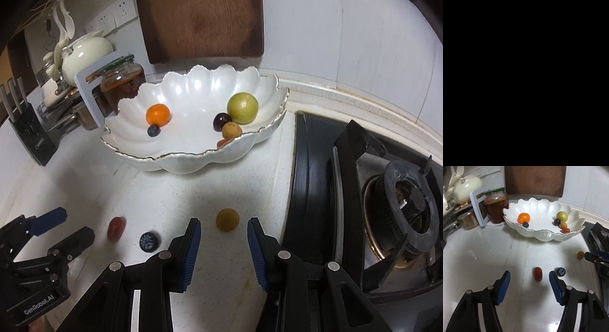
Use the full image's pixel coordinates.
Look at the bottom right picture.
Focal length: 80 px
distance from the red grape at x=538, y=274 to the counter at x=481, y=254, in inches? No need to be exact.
~7 in

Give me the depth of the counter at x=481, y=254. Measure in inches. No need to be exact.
~8 in

